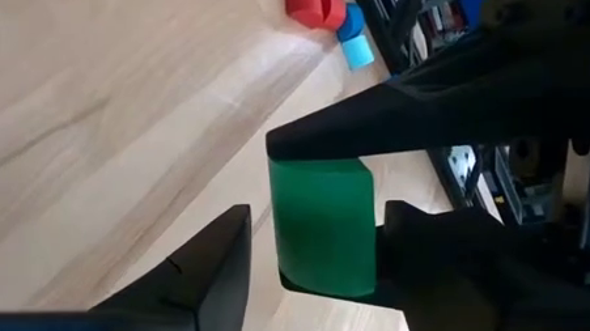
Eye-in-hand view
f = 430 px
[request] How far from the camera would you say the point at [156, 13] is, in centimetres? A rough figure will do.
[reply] ~24 centimetres
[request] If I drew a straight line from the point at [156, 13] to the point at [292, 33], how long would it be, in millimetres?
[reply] ~140 millimetres
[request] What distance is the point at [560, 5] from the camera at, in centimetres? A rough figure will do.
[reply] ~9 centimetres
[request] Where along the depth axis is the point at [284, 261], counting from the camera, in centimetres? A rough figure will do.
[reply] ~11 centimetres
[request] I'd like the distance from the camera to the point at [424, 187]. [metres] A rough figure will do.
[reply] ~0.52 metres
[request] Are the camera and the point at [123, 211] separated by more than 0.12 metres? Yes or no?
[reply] Yes
